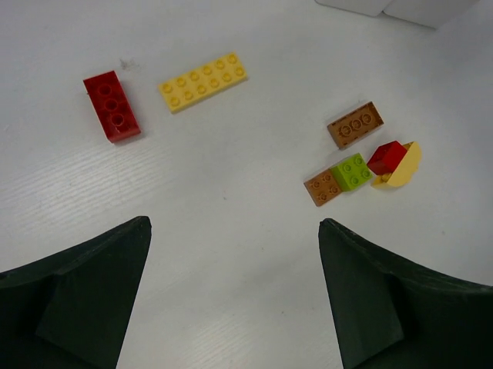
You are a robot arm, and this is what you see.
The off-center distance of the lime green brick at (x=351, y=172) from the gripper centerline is 12.2 cm to the right.
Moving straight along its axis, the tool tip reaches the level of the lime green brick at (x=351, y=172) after 13.9 cm.
